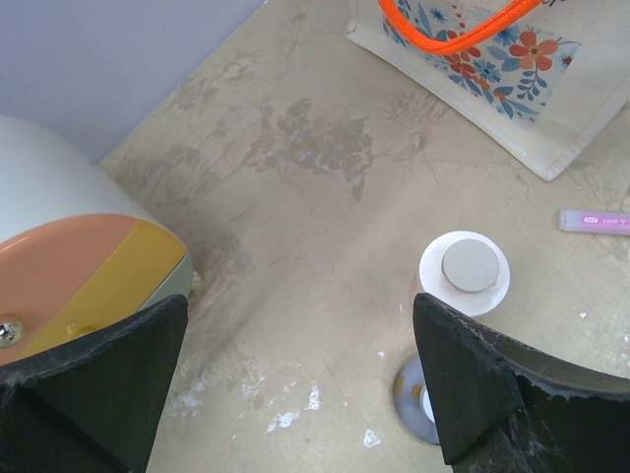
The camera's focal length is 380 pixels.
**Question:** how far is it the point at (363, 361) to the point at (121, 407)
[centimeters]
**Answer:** 34.3 cm

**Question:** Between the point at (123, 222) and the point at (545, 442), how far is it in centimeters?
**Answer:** Around 30.8 cm.

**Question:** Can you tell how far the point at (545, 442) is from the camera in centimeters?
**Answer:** It's about 6.4 cm away.

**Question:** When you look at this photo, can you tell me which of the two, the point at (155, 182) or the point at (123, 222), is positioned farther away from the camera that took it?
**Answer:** The point at (155, 182) sits farther back.

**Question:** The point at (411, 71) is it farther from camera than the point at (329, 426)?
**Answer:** yes

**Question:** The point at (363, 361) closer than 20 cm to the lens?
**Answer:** no

